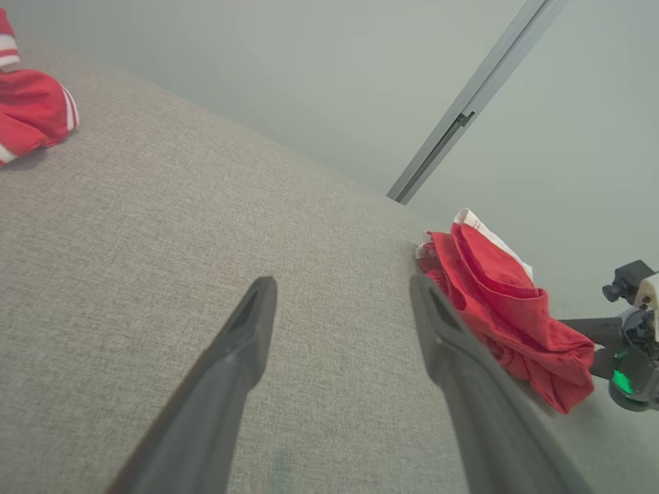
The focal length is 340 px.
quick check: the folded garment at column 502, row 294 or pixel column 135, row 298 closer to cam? Looks like pixel column 135, row 298.
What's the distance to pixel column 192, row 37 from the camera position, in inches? It's 23.7 in away.
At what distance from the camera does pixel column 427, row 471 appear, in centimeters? Estimated at 18.9 cm.
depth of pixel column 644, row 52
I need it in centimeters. Somewhere near 62.3 cm.
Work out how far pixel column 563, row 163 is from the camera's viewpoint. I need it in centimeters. Estimated at 76.9 cm.
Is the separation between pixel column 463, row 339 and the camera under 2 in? no
